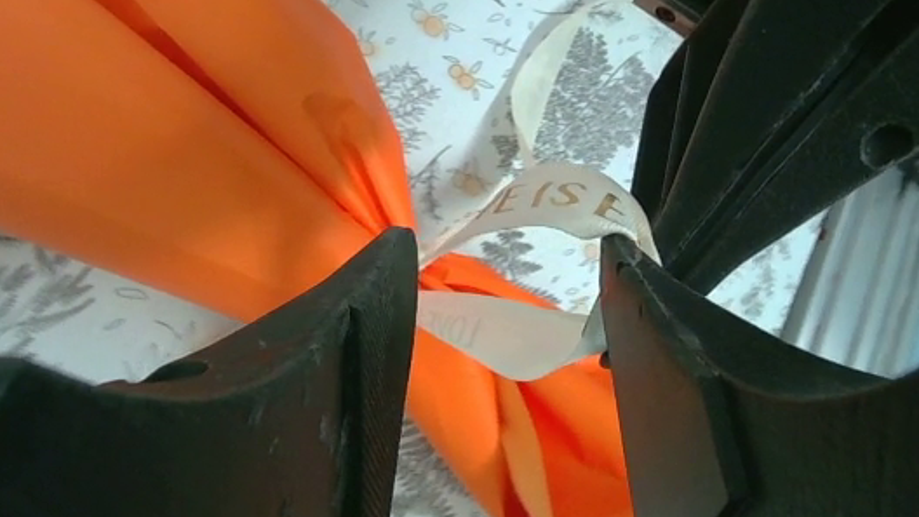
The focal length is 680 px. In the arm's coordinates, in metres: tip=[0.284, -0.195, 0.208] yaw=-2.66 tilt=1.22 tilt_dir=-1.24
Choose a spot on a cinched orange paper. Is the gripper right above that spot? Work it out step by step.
Cinched orange paper: pixel (169, 117)
Spot straight below the gripper: (357, 318)
Offset right in the picture ≈ -0.084 m
Offset up in the picture ≈ 0.059 m
Picture right, in the arm's axes = (cos(yaw), sin(yaw)) = (cos(-2.66), sin(-2.66)) = (-0.886, -0.463)
Picture up, in the arm's axes = (-sin(yaw), cos(yaw)) = (0.463, -0.886)
Move = offset right · picture right + offset up · picture up = -0.084 · (-0.886, -0.463) + 0.059 · (0.463, -0.886) = (0.102, -0.013) m
Goal = tip + move = (0.284, -0.195) + (0.102, -0.013) = (0.386, -0.208) m
Length of the move = √(0.102² + (-0.013)²) = 0.103 m
Lined up (within 0.02 m)? 0.103 ≥ 0.02, so no
